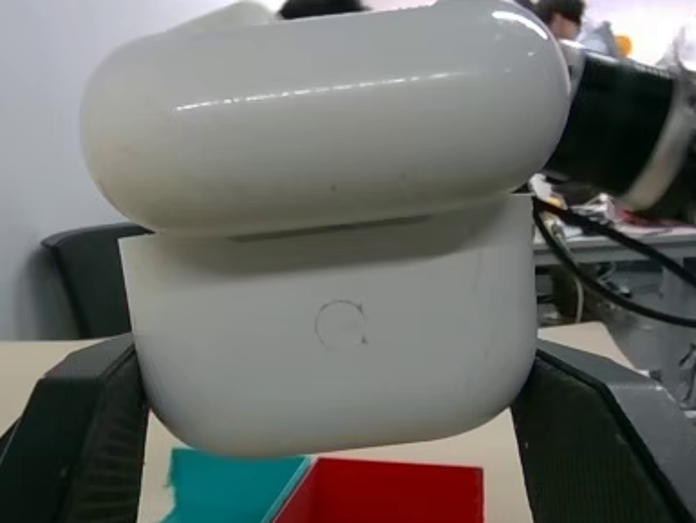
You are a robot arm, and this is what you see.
| the glossy white case located at (328,219) z-depth | 7.6 cm |
| the spot at (201,189) camera depth | 7.2 cm |
| the spot at (239,342) depth value | 8.4 cm |
| estimated depth of the spot at (686,480) | 6.3 cm |
| the spot at (604,418) depth | 7.4 cm |
| the spot at (655,391) depth (from camera) | 7.7 cm |
| the spot at (478,11) z distance from camera | 7.6 cm |
| the spot at (277,482) camera depth | 33.4 cm |
